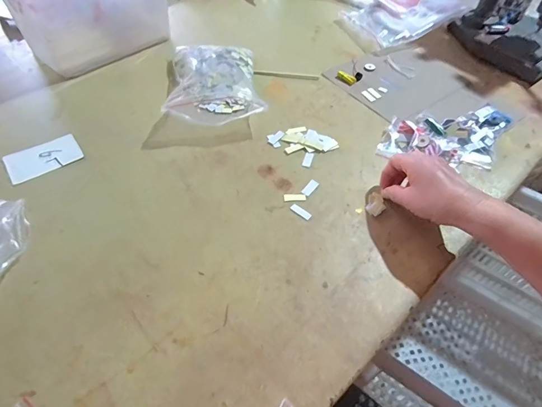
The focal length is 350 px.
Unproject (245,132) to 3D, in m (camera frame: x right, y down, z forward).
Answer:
(-0.039, -0.109, 0.538)

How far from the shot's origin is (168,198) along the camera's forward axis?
17.86 inches

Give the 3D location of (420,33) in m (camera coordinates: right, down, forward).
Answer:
(0.301, -0.343, 0.709)

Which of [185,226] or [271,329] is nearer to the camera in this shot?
[271,329]

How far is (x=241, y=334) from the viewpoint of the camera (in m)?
0.35

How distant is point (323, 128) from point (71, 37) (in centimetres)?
42.1

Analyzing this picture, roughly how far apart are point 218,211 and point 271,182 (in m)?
0.08

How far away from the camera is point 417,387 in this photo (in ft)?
1.38

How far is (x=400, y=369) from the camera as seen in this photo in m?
0.43

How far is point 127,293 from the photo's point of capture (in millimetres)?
371

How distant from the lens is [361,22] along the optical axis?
71.5 cm

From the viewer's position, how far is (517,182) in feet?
1.64

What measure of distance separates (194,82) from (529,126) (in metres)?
0.55

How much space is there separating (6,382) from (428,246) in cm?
45.6

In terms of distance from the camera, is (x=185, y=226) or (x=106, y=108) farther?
(x=106, y=108)

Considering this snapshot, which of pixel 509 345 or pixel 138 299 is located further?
pixel 509 345

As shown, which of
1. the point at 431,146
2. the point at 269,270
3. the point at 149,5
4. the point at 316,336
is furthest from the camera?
the point at 149,5

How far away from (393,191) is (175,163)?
29.4 centimetres

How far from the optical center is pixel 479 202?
14.21 inches

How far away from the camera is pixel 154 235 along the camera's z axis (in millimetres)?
418

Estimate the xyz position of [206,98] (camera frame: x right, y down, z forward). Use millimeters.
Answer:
(-104, -169, 571)

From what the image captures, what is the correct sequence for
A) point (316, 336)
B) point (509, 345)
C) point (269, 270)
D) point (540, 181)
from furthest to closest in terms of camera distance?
point (540, 181), point (509, 345), point (269, 270), point (316, 336)

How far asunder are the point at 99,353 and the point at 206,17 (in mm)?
691
